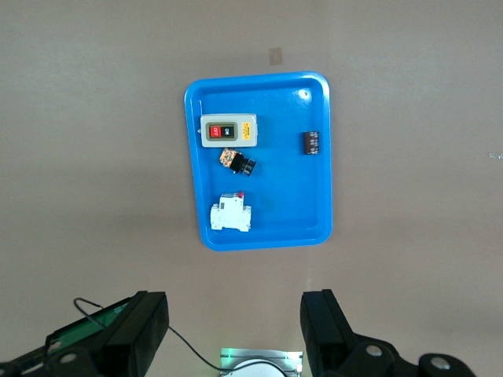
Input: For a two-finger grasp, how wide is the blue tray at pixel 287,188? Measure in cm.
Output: around 26.4 centimeters
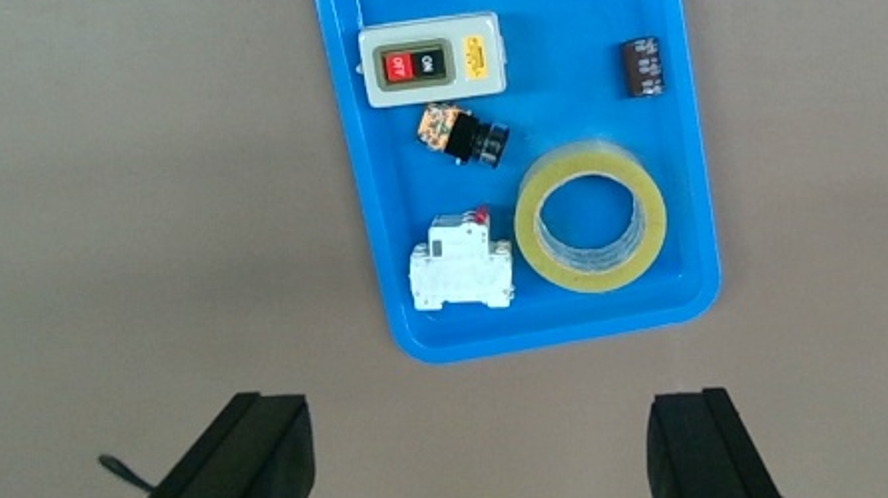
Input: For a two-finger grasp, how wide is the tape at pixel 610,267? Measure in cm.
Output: around 11.6 centimeters
